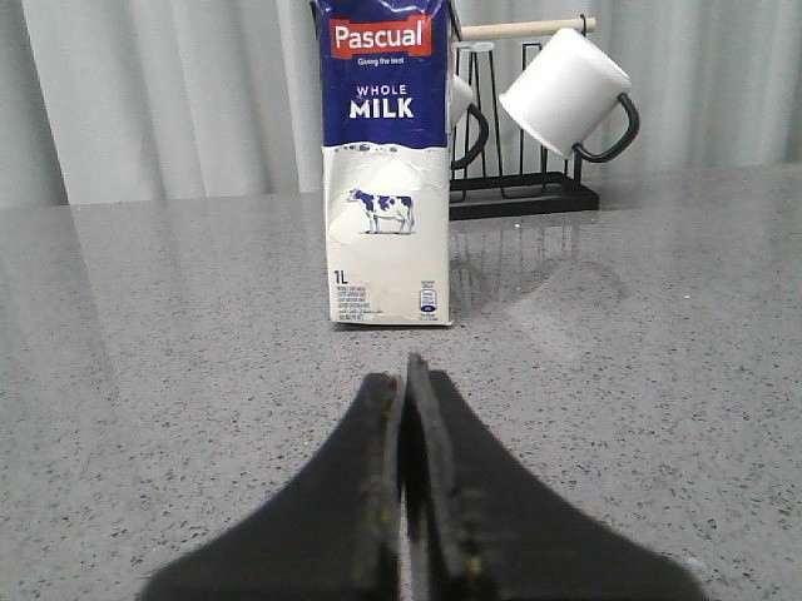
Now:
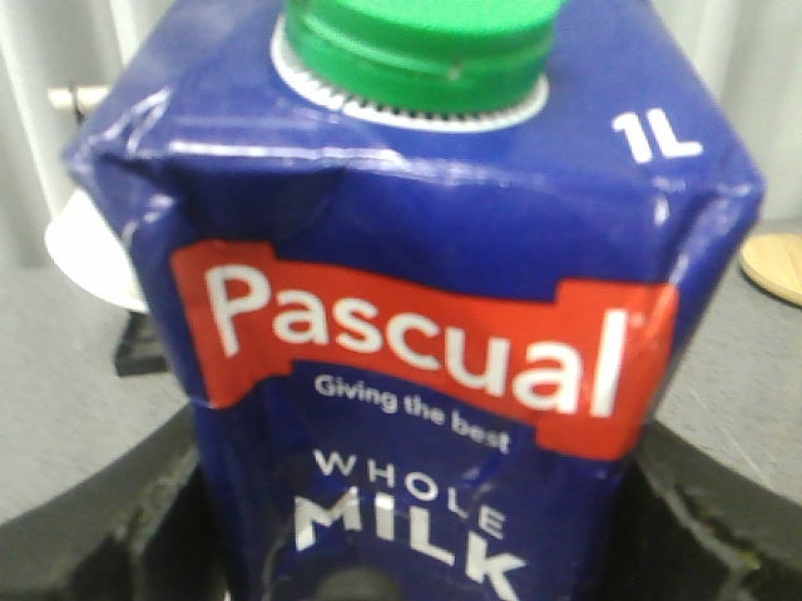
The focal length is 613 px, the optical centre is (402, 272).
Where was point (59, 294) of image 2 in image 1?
[309, 201]
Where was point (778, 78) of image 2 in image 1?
out of view
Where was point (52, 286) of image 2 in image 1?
[301, 198]
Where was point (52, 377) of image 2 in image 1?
hidden
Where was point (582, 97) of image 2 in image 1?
out of view
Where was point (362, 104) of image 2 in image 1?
out of view
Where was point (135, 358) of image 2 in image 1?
hidden
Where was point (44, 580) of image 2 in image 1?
out of view
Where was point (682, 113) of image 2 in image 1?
out of view
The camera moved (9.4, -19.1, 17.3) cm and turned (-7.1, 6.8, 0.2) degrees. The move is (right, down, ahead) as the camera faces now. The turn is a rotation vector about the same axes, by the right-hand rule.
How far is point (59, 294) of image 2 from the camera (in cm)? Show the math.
Match in image 1: (309, 201)
Lens distortion: small
Without the rotation = (309, 201) rotated by (7.1, -6.8, -0.2) degrees = (229, 120)
Disparity in y = 120 - 294 = -174 px
Pixels from centre = 120 - 272 = -152 px
Depth = (focal length × move down - pixels from centre × move ahead) / disparity = (613 × (-19.1) - (-152) × 17.3) / (-174) = (-11708.3 - (-2629.6)) / (-174) = -9078.7 / (-174) = 52.2 cm
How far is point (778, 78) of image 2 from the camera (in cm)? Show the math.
Match in image 1: out of view, so can't triangulate
Depth by eye ≈ 57.7 cm
